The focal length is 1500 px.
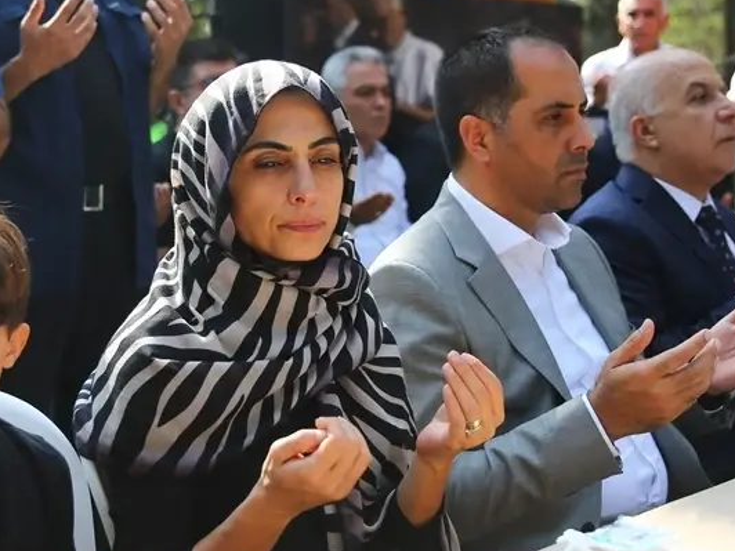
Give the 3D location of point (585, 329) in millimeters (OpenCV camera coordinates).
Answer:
(416, 103, 2957)

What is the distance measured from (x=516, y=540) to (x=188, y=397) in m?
0.71

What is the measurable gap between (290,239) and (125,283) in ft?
5.79

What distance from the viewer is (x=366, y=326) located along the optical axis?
241cm

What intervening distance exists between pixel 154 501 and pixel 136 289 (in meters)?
1.77

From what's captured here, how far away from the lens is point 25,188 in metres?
3.67

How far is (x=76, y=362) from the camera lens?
3.90m

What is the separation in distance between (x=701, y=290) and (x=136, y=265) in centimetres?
147

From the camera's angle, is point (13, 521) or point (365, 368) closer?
point (13, 521)

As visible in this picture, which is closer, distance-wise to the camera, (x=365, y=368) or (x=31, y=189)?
(x=365, y=368)

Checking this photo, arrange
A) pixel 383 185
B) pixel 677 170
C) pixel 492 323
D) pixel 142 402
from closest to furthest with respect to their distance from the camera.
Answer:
1. pixel 142 402
2. pixel 492 323
3. pixel 677 170
4. pixel 383 185

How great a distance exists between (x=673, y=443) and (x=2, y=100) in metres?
1.60

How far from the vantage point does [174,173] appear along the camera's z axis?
238 cm

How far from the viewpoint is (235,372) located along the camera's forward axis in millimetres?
2225

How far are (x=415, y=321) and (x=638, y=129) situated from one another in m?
1.06

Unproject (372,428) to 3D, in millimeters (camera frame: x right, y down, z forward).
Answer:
(6, 241, 2383)

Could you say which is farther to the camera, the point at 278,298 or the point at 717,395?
the point at 717,395

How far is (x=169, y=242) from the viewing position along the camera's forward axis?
15.1 feet

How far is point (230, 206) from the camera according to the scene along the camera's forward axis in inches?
90.1

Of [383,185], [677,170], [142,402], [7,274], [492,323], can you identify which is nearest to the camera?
[7,274]

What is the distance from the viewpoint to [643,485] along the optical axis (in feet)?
9.38

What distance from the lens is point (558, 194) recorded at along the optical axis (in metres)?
2.99

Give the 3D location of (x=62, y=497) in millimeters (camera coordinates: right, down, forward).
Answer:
(-406, 297, 1977)
